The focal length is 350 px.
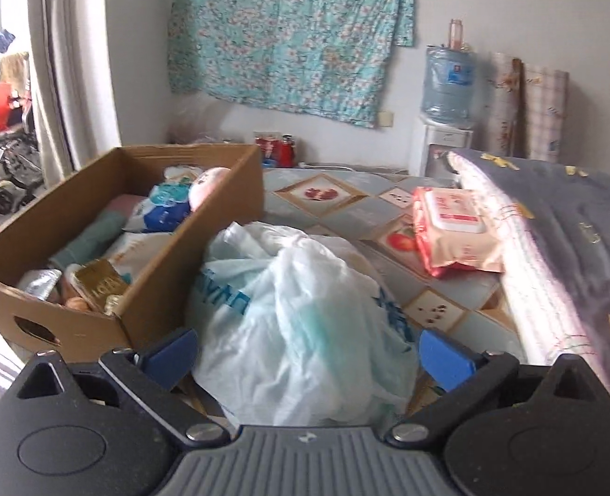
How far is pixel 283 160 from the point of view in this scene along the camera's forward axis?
6.552ft

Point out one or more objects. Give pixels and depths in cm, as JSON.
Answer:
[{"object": "pink wipes pack", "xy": [452, 230], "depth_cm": 45.1}, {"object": "crumpled white bag", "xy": [293, 319], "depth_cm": 25.0}, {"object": "brown cardboard box", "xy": [153, 309], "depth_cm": 27.0}]

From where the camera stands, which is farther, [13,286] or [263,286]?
[13,286]

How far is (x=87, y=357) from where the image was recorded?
0.269 metres

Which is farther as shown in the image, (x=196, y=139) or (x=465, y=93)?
(x=196, y=139)

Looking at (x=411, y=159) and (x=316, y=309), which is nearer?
(x=316, y=309)

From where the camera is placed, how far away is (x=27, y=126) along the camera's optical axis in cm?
135.4

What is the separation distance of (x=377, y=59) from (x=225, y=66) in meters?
0.853

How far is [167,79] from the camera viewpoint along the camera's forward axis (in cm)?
183.2

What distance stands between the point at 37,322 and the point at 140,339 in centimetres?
12.7

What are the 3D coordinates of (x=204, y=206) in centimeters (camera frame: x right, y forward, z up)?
(-10.6, 36.2, 4.4)

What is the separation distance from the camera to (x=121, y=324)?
0.229m

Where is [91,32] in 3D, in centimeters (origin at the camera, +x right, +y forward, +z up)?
(-101.8, 120.9, 102.3)

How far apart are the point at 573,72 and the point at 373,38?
46.85 inches

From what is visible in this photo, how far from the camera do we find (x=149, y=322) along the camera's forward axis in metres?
0.264

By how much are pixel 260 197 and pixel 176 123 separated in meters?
1.743

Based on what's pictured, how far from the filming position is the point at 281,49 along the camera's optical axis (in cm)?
170.0

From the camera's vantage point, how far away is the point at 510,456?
44 millimetres
